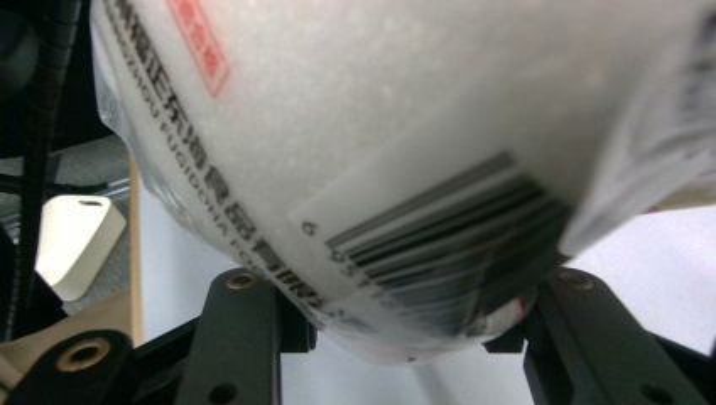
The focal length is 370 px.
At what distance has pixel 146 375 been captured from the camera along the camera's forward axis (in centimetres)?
6.4

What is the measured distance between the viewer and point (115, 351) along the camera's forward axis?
0.06m

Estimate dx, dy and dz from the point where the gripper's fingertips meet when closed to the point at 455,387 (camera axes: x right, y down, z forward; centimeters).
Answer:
(2.5, 5.4, 1.2)

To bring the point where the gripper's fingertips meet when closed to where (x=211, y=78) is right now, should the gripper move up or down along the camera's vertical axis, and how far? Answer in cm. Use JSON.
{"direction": "up", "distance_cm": 2.3}

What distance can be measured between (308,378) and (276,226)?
0.10m

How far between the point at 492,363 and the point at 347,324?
0.295ft

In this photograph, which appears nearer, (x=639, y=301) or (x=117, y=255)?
(x=639, y=301)

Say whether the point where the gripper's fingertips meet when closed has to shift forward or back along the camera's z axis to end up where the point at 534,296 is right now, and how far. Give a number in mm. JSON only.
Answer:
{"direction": "back", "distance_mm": 42}

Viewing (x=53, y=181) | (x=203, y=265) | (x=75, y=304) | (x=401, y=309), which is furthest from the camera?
(x=53, y=181)

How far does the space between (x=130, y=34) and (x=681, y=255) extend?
190mm

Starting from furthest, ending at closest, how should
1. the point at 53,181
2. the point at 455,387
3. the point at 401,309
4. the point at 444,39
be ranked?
the point at 53,181
the point at 455,387
the point at 401,309
the point at 444,39

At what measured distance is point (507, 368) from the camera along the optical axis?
12.6 centimetres

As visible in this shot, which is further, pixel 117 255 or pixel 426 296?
pixel 117 255

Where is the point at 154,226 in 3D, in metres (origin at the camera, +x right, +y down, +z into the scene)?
(-0.103, 0.012, 0.185)

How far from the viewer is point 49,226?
0.95m

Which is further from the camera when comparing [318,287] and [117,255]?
[117,255]

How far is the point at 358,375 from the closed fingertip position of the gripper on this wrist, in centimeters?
5.7

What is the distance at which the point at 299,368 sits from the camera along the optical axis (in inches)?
5.28

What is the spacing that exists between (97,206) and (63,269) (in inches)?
7.57

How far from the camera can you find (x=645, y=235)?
0.15 m

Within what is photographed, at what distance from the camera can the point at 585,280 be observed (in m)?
0.07

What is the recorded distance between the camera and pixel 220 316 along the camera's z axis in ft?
0.21

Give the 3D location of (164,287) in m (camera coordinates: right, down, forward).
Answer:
(-0.086, 0.038, 0.163)

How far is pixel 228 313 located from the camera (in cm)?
6.5

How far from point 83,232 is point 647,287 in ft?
3.74

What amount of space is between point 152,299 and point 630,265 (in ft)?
0.65

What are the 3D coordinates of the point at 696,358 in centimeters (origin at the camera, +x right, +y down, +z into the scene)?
(5.6, 2.6, 6.0)
